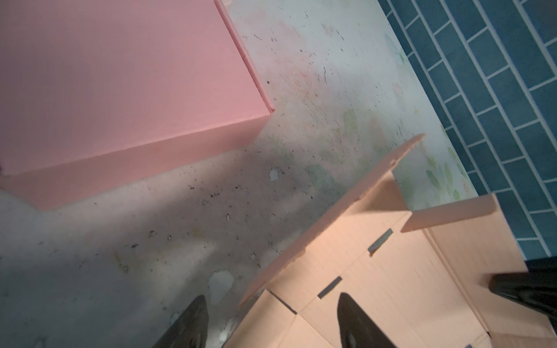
The straight-line distance between the surface at (198,206) and the surface at (46,301) is 88 mm.
The z-distance from the camera to the surface at (193,190) is 151 mm.
The range from the camera to the surface at (468,195) is 451 mm.
The surface at (215,317) is at a depth of 134 mm.
Measured from the camera, the surface at (65,323) is 101 mm away.
In this image, the depth of the surface at (46,301) is roughly 100 mm.
The surface at (62,179) sits 93 mm from the camera.
